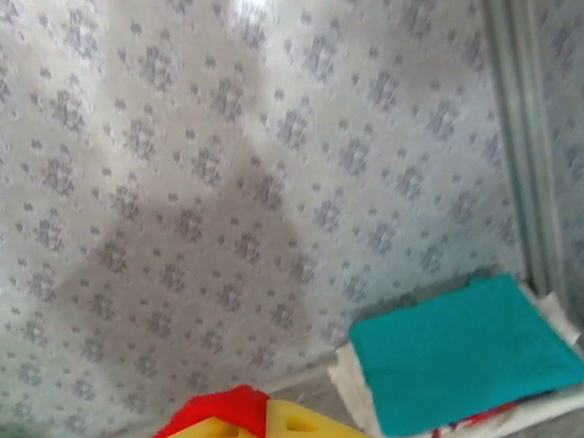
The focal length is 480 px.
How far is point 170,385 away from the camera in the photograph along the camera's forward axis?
75.5cm

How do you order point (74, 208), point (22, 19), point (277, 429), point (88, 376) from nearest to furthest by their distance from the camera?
point (277, 429) → point (22, 19) → point (74, 208) → point (88, 376)

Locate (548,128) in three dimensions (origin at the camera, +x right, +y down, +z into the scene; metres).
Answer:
(0.295, -0.104, 0.582)

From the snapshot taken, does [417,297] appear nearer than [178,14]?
No

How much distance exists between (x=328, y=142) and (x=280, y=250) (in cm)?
16.2

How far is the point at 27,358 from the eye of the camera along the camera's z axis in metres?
0.70

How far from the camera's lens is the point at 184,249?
2.128 ft

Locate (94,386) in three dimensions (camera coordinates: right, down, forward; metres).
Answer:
(-0.316, 0.269, 0.738)

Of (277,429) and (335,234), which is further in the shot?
(335,234)

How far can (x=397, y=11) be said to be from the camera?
550 mm

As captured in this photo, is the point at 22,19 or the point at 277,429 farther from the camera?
the point at 22,19

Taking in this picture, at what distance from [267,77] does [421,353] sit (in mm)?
394

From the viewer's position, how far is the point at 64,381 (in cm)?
72.8

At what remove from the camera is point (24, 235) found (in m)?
0.61

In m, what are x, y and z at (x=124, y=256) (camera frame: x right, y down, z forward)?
(-0.229, 0.051, 0.642)

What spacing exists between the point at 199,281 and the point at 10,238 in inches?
10.13

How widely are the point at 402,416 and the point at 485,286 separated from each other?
21.9 cm

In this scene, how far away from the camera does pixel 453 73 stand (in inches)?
23.18

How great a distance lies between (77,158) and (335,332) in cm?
44.6

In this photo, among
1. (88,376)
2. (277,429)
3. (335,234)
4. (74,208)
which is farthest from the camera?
(88,376)

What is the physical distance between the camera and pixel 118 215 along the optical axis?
0.61m

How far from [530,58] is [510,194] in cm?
18.9

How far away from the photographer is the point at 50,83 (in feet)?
1.75
